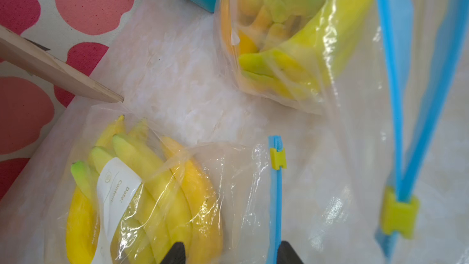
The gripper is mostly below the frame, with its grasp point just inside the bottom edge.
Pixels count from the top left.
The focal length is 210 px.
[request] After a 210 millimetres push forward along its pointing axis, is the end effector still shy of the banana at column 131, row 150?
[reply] no
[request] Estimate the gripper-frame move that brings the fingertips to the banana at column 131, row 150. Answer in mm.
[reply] The hand-frame displacement from the fingertips to the banana at column 131, row 150 is 116 millimetres left, 37 millimetres down and 144 millimetres forward.
